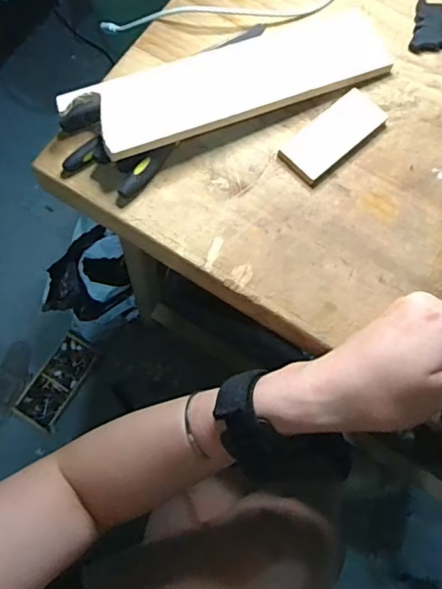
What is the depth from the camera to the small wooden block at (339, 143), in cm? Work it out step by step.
Edge pixels: (293, 171), (373, 101)
Physical span across the view ≈ 7.8 cm
Apparent span = √((373 - 293)² + (171 - 101)²) = 106 px
Focal length ≈ 500 px
Depth = focal length × physical span / apparent span = 500 × 7.8 / 106 = 36.8 cm
